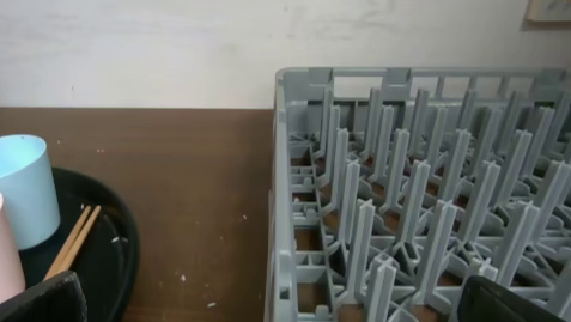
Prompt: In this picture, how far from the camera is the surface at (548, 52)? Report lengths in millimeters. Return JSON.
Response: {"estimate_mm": 616}

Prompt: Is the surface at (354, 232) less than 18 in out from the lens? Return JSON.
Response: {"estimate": true}

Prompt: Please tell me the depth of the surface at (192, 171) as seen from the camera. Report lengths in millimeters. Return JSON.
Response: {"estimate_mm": 459}

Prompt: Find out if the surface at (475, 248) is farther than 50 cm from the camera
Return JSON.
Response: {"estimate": false}

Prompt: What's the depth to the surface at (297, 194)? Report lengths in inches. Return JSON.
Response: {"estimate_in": 16.4}

